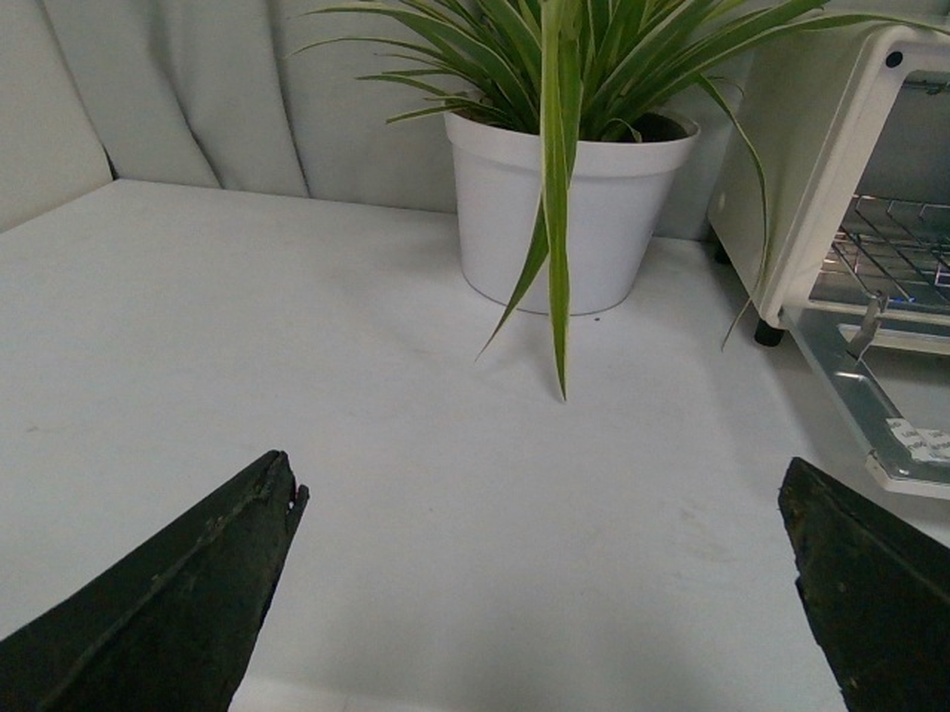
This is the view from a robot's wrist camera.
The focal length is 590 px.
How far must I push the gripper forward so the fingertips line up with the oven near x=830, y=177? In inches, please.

10.1 inches forward.

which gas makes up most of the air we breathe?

nitrogen

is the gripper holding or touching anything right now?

no, it's empty and not touching anything.

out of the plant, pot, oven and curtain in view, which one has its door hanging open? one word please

oven

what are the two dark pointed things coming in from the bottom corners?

the gripper's fingers

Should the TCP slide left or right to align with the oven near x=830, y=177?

Hmm, right.

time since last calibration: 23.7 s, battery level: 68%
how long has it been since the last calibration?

23.7 s

